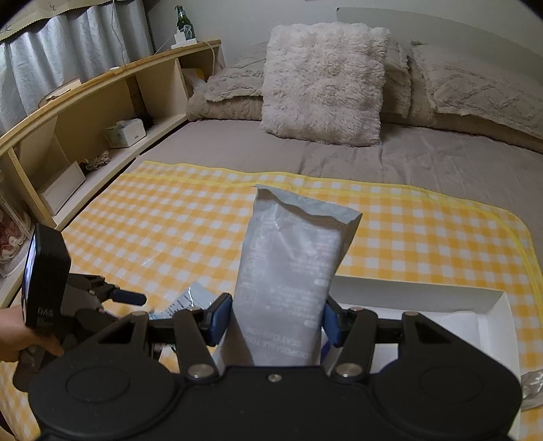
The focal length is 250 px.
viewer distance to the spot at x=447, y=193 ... 0.415 m
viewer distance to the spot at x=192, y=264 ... 0.390 m
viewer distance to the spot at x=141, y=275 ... 0.375 m
